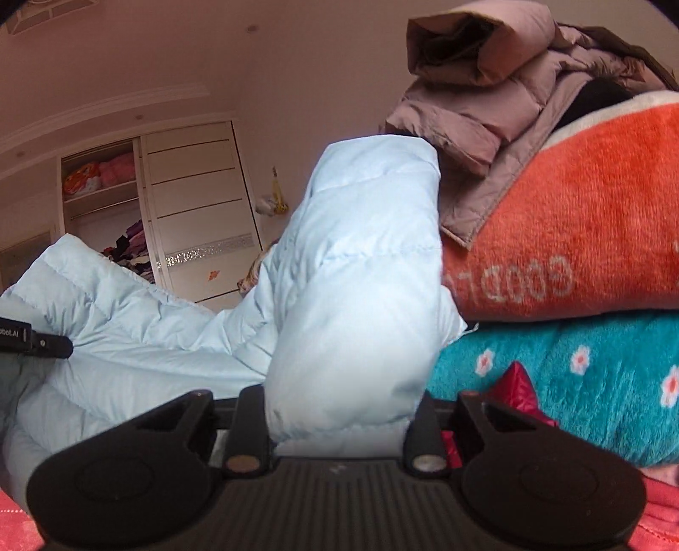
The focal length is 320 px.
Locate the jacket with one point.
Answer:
(365, 271)

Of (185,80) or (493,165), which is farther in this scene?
(185,80)

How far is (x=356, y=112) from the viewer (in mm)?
1252

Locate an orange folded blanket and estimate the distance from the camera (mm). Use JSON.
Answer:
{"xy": [573, 221], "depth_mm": 172}

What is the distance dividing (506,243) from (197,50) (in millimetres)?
2425

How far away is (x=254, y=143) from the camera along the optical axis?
2.169 metres

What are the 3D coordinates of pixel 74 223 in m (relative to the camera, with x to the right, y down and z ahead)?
(-2.335, -0.649, 2.007)

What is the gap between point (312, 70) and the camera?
4.560 feet

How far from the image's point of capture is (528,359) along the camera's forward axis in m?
0.234

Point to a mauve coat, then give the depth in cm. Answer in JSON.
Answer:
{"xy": [480, 98], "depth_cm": 20.5}

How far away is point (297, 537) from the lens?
0.038 meters

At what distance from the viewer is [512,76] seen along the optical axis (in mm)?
196

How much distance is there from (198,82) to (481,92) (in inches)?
102.82

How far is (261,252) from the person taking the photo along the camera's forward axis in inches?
101.63

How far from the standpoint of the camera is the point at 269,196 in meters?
2.026

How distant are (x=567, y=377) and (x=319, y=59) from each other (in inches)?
69.09

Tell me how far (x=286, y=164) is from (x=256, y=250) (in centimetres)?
89.9

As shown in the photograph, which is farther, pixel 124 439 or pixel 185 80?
pixel 185 80

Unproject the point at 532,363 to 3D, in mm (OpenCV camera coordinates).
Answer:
(162, 56, 228)

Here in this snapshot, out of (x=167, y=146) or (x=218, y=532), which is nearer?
(x=218, y=532)
